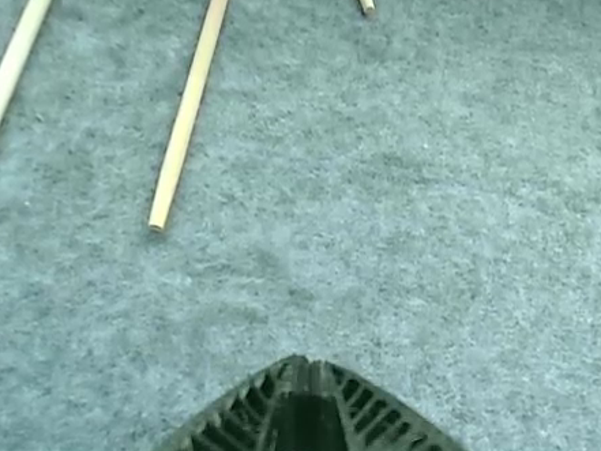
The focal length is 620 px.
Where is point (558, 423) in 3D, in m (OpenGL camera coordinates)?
(0.080, -0.062, -0.187)

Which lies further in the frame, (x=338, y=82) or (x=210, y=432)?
(x=338, y=82)

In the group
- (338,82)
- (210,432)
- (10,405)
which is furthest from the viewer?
(338,82)

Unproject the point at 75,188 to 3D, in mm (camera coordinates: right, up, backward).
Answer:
(-68, 11, -193)

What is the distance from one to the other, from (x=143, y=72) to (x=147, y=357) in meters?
0.10

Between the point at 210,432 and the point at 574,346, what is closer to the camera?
the point at 210,432

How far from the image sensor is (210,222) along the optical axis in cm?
19.5

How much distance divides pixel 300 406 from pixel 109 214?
10.3 centimetres

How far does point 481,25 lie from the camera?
256 mm

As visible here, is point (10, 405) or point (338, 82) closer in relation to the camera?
point (10, 405)

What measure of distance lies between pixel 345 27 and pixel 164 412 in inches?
6.17

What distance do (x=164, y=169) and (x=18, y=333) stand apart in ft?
0.20

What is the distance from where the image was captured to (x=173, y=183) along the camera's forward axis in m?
0.20

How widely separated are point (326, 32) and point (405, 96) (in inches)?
1.55

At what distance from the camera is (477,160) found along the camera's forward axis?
22.6cm

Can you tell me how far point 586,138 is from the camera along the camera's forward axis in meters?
0.24

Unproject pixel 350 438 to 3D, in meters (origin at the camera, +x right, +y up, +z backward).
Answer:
(0.008, -0.035, -0.100)

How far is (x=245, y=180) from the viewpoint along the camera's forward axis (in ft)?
0.67

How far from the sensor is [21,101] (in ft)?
0.66

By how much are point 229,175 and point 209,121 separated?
0.069ft

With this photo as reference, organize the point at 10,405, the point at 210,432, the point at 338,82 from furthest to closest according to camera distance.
the point at 338,82 → the point at 10,405 → the point at 210,432

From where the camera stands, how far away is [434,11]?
0.838 ft

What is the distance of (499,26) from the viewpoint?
10.15 inches
